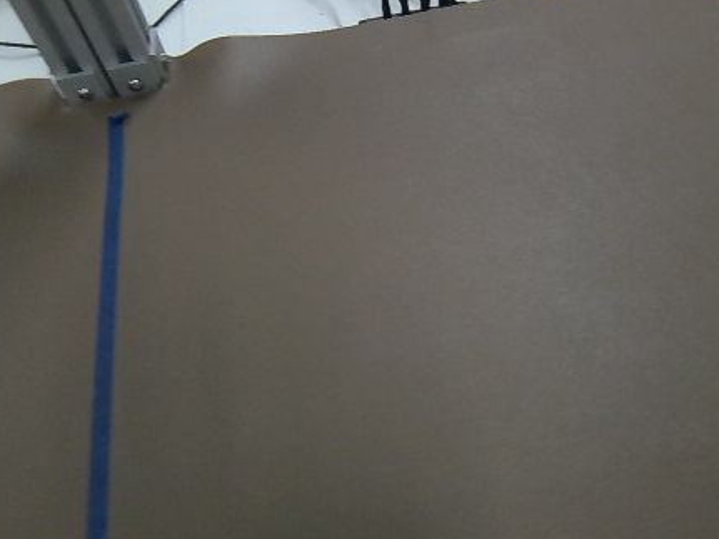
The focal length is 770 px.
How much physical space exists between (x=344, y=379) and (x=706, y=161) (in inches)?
9.39

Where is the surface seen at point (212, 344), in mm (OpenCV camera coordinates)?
(-78, 40, 409)

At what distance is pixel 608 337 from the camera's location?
0.381 metres

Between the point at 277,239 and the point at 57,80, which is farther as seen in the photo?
the point at 57,80

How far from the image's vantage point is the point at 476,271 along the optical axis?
0.412m

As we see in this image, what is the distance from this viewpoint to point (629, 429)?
355 mm

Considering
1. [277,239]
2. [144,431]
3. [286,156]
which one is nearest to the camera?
[144,431]

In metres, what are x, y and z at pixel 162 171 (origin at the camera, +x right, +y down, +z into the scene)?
(-0.121, -0.060, 0.479)

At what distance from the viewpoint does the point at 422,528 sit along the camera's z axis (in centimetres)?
34.3

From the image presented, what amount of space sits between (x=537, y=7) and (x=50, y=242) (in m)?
0.344

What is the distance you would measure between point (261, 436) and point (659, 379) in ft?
0.643

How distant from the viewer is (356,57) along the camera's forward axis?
1.680 feet

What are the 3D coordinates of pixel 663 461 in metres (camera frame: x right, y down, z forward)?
(0.139, 0.088, 0.345)

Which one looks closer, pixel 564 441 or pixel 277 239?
pixel 564 441

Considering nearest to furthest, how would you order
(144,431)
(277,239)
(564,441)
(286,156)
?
(564,441), (144,431), (277,239), (286,156)

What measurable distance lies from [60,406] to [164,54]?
0.772 ft

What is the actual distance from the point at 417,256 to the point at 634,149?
14.2 cm

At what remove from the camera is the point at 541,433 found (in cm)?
35.9

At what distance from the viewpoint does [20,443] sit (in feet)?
1.291

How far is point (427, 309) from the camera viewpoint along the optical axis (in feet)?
1.324

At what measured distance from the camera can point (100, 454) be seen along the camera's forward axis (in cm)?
38.4

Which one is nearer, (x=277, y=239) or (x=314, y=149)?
(x=277, y=239)

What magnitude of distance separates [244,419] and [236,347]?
0.136 ft
